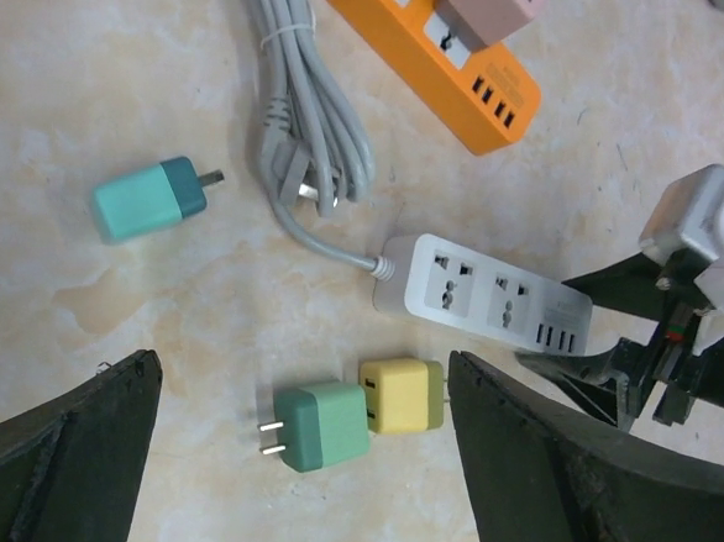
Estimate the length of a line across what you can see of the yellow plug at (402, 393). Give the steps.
Actual span: about 4.2 cm
Opposite edges: (400, 360), (405, 432)
Apparent span = sqrt((405 - 400)^2 + (432 - 360)^2) = 72 px
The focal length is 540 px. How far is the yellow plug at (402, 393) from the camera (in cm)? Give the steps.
Depth = focal length * actual span / apparent span = 540 * 4.2 / 72 = 31.5 cm
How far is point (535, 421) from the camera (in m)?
0.095
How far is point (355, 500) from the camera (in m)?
0.324
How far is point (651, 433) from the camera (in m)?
0.446
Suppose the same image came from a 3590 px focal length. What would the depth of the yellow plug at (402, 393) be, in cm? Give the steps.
Depth = focal length * actual span / apparent span = 3590 * 4.2 / 72 = 209.4 cm
